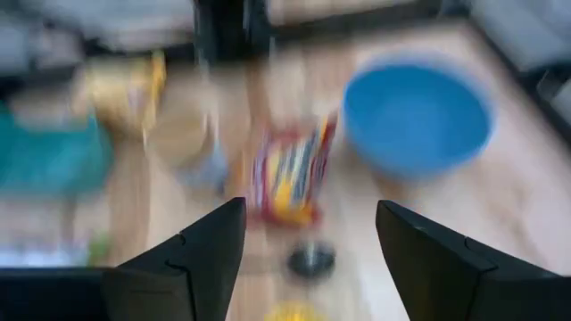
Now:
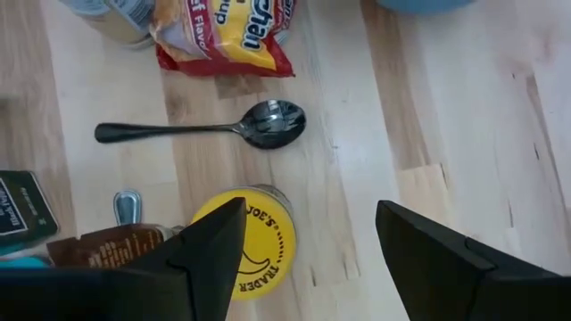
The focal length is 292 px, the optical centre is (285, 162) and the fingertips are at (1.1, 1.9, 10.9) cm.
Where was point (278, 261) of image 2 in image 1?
out of view
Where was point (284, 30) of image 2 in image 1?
[316, 190]
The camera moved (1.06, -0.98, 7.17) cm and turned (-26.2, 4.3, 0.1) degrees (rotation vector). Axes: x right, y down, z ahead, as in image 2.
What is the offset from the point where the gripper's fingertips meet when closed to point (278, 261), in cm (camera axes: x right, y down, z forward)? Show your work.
Same point in image 1: out of view, so can't triangulate
Estimated depth ≈ 12.7 cm
Right of the camera = (x − centre x) × depth / focal length = (278 − 285) × 12.7 / 292 = -0.3 cm
Down from the camera = (y − centre y) × depth / focal length = (261 − 162) × 12.7 / 292 = 4.3 cm
From the fingertips = (right, down, depth) − fingertips = (-0.3, 4.3, 12.7) − (1.1, 1.9, 10.9) = (-1.4, 2.4, 1.8) cm
If I closed now, would that point be between the fingertips? no
